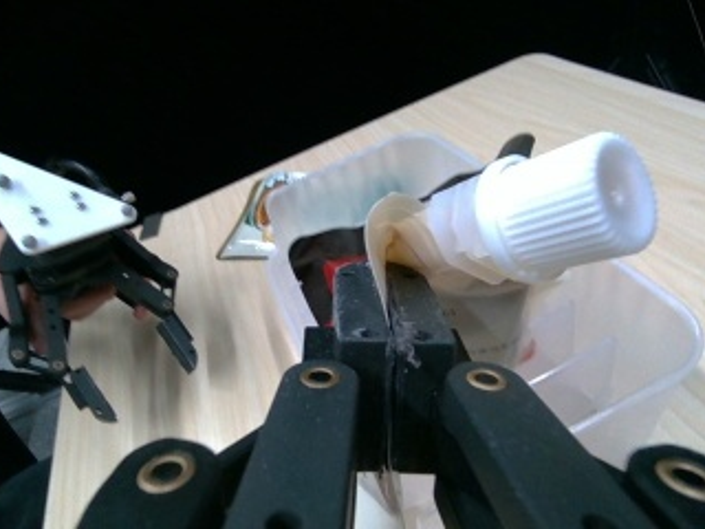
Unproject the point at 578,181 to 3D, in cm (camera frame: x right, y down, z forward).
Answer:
(3.7, -1.4, 8.0)

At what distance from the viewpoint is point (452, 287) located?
11.4 centimetres

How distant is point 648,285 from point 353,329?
17.1 cm

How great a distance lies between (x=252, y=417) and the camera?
0.310 metres

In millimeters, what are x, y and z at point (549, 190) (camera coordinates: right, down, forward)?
(34, -13, 83)

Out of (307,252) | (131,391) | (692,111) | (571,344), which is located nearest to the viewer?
(307,252)

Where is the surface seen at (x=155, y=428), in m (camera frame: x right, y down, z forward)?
(-0.136, 0.113, 0.322)

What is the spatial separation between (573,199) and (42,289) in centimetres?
30.4

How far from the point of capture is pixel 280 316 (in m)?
0.373

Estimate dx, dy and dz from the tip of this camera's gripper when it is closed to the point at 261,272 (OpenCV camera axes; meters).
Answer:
(-0.084, 0.000, 0.308)

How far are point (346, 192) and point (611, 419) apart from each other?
229 mm

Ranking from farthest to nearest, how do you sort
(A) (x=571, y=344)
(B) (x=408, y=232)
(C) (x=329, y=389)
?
(A) (x=571, y=344)
(B) (x=408, y=232)
(C) (x=329, y=389)

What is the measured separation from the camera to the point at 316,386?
0.069 meters

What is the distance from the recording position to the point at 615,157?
0.083 m

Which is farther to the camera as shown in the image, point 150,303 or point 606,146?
point 150,303

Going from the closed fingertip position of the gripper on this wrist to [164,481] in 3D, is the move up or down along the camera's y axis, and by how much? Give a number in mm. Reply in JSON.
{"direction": "down", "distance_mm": 18}

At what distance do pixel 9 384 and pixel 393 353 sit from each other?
1479mm

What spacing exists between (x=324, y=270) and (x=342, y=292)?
0.104 meters

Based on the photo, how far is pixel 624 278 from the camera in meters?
0.212

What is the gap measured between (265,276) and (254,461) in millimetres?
366

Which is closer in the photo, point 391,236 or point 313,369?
point 313,369

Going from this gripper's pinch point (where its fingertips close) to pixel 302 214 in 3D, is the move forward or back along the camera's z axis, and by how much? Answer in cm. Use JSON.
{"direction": "forward", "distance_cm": 23.4}

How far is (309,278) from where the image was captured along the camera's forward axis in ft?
0.653

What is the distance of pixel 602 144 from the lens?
0.266 feet

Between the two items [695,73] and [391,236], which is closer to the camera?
[391,236]

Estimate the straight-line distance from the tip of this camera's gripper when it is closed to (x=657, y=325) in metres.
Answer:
0.152

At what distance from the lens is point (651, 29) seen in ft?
4.051
